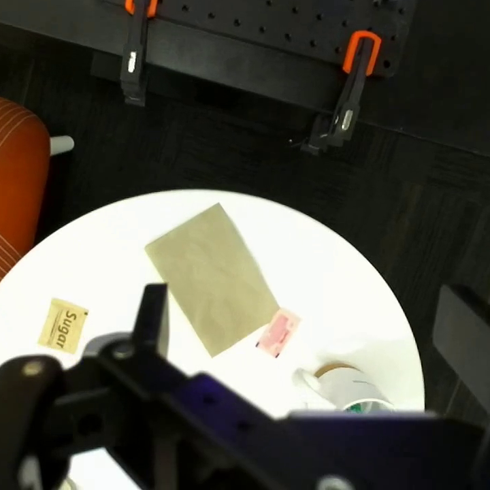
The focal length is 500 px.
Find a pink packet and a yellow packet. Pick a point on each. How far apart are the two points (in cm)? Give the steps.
Pink packet: pixel (277, 334), depth ~ 63.3 cm
Yellow packet: pixel (65, 318), depth ~ 60.5 cm
Difference in the image plane ~ 26.1 cm
Depth difference = 63.3 - 60.5 = 2.8 cm
Straight-line distance = sqrt(difference in the image plane**2 + depth difference**2) = sqrt(26.1**2 + 2.8**2) = 26.2 cm
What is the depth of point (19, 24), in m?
0.486
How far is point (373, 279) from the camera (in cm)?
63.2
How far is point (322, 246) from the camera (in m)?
0.620
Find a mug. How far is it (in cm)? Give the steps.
Location: (337, 388)
Edge pixels: (293, 382), (380, 391)
Size in the image = sqrt((380 - 293)**2 + (391 - 382)**2) = 87 px
Actual size ~ 9.6 cm
Depth = focal length * actual size / size in the image = 500 * 9.6 / 87 = 55.2 cm
